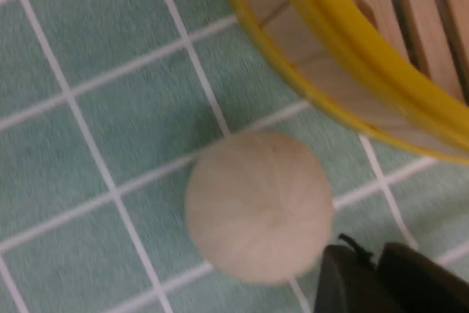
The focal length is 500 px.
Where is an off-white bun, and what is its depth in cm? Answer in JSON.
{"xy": [258, 193], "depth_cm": 16.0}
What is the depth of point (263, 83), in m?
0.19
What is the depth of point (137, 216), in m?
0.19
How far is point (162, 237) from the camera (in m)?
0.19
